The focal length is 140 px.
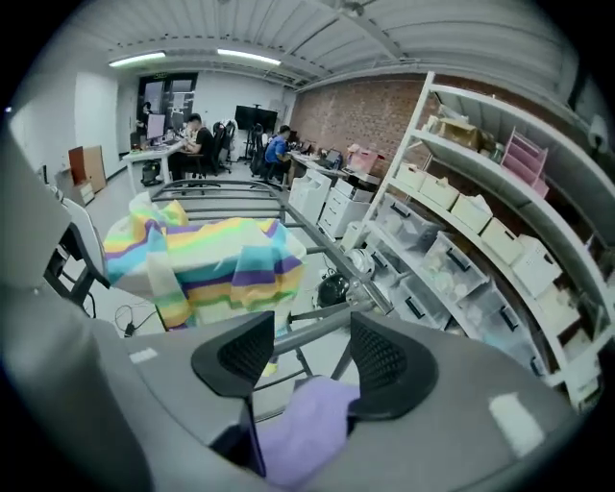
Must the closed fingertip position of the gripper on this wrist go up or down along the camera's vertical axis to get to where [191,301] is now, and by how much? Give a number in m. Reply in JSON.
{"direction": "down", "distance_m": 0.036}

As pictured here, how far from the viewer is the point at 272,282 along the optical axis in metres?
0.227

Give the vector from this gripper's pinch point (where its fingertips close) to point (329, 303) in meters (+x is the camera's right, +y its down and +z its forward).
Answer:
(0.133, 0.347, 0.820)

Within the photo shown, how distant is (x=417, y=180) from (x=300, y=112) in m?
4.158

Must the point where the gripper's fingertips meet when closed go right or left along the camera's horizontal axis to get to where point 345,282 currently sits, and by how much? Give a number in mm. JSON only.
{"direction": "right", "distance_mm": 245}

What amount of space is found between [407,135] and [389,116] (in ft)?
3.607

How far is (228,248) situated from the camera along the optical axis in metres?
0.199

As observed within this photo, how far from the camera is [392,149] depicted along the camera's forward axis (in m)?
1.515

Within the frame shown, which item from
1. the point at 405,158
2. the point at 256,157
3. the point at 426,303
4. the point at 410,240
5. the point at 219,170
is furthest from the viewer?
the point at 219,170

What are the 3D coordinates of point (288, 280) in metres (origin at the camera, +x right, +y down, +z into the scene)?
(-0.036, 0.062, 0.239)

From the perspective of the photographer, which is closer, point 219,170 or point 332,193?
point 332,193

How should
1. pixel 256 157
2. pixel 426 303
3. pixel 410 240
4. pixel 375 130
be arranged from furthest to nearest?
pixel 256 157 > pixel 375 130 > pixel 410 240 > pixel 426 303

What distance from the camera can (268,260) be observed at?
0.218 metres

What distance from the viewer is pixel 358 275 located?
0.230 meters

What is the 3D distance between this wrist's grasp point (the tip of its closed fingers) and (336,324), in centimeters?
9.1

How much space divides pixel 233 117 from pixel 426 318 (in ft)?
18.397

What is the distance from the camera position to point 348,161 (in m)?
1.619

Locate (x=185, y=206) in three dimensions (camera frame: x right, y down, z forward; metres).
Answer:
(-1.750, -0.524, 1.653)

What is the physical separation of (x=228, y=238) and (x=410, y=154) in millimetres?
1998

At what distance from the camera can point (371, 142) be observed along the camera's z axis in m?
1.749

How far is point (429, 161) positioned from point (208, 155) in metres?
2.790

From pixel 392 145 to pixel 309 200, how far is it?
1.295m

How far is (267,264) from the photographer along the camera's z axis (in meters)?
0.217

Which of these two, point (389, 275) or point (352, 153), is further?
point (352, 153)

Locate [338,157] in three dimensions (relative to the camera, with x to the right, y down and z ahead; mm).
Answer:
(448, -1354, 2071)

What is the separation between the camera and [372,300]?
20.3cm

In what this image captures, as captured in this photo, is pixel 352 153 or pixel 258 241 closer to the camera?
pixel 258 241
